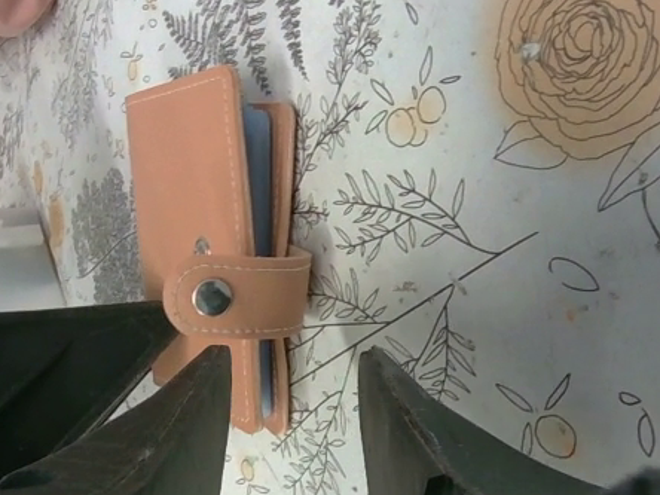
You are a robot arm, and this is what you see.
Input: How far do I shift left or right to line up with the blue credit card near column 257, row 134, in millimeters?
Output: Probably 11mm left.
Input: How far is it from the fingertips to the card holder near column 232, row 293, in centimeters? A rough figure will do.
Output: The fingertips are 3cm from the card holder near column 232, row 293.
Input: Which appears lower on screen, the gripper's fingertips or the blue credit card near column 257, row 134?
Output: The gripper's fingertips are lower in the frame.
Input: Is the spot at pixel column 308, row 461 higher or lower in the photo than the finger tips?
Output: In the photo, the spot at pixel column 308, row 461 appears lower than the finger tips.
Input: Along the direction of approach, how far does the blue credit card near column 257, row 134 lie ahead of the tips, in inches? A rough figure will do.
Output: 3in ahead.
